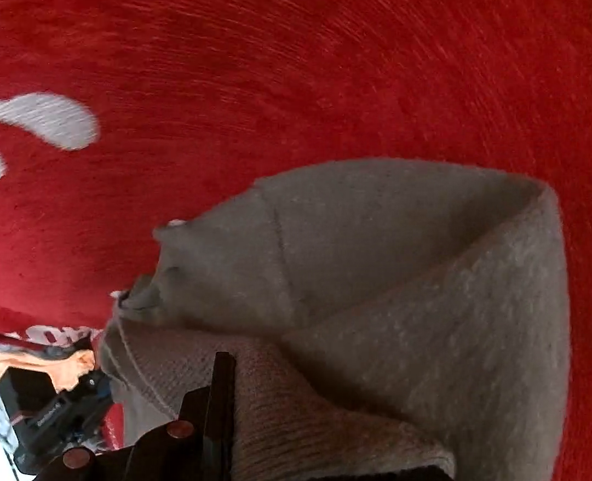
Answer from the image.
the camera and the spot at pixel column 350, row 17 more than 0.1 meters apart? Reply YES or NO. NO
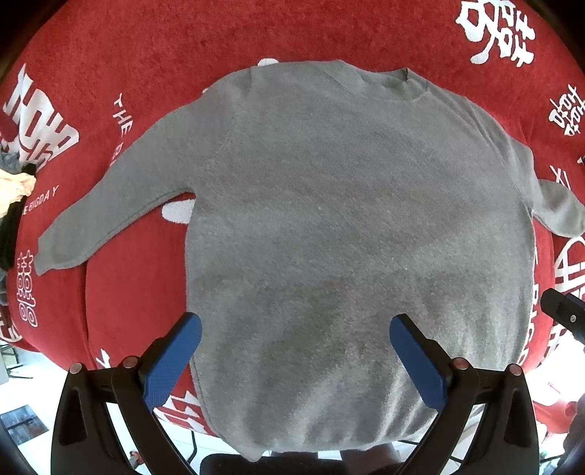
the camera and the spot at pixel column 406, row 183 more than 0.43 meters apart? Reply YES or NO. NO
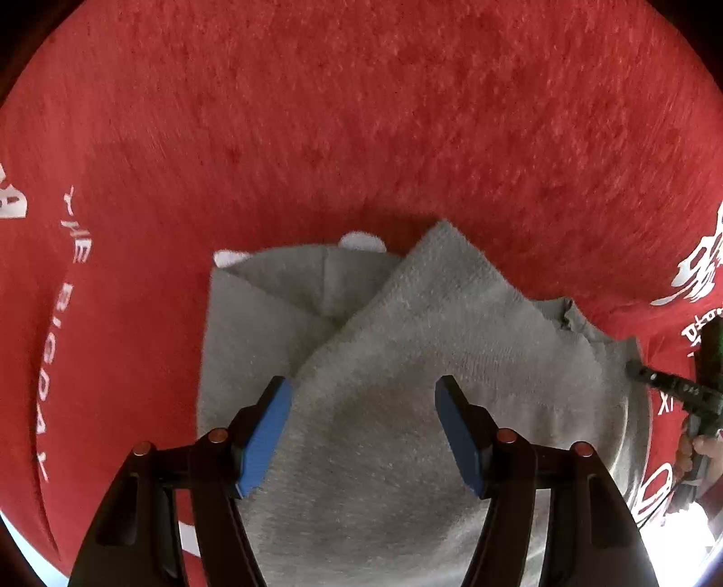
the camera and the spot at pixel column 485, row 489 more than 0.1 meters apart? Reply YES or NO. NO
